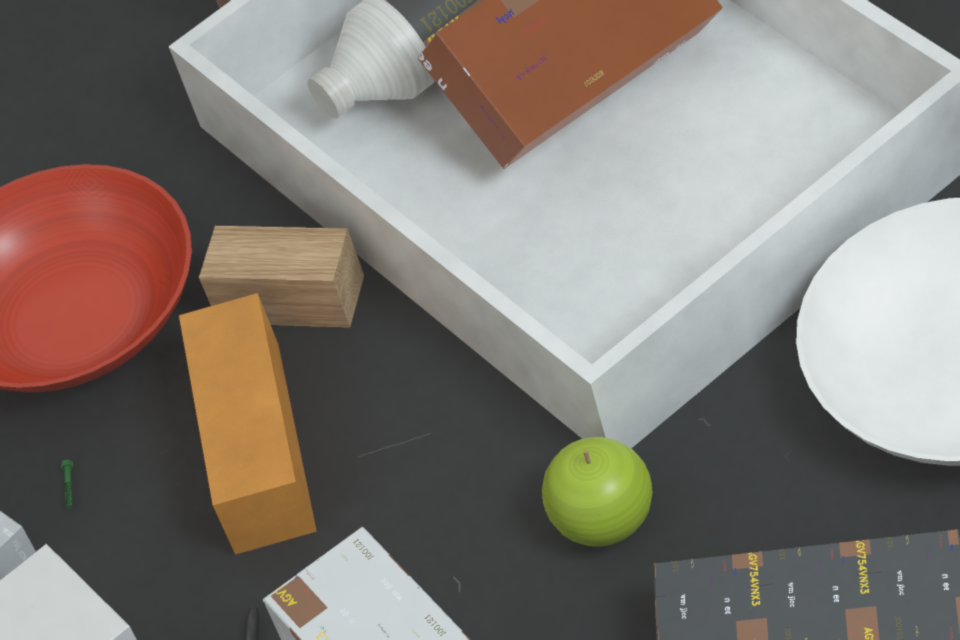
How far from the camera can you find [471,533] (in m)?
1.715

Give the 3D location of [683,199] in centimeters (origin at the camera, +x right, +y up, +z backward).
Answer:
(12.2, 7.2, -183.4)

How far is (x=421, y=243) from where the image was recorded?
1.756m

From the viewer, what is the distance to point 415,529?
172.4cm

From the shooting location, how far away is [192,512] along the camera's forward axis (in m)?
1.763

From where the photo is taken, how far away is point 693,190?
183.7 centimetres

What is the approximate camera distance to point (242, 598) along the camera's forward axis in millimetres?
1718

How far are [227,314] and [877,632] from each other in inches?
17.52

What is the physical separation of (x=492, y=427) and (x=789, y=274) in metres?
0.192

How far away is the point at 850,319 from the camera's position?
1.735 meters

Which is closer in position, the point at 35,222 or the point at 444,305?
the point at 444,305

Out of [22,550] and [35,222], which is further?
[35,222]

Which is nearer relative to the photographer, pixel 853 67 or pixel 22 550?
pixel 22 550

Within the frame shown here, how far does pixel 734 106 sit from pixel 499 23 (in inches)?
6.24

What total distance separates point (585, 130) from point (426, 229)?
0.388 feet

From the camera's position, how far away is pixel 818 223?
173.4cm

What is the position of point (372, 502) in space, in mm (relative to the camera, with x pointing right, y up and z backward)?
(-61, -104, -1742)
